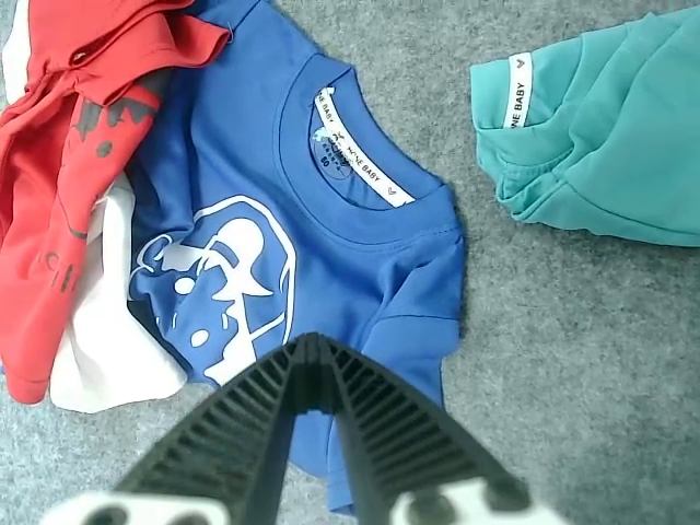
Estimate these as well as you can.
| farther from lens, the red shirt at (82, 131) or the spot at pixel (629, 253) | red shirt at (82, 131) |
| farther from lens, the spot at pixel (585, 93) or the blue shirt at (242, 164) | blue shirt at (242, 164) |
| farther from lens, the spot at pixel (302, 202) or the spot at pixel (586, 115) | spot at pixel (302, 202) |
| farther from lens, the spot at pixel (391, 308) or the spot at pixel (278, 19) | spot at pixel (278, 19) |
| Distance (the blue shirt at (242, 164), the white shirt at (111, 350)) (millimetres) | 138 |
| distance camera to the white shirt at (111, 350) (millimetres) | 299 |
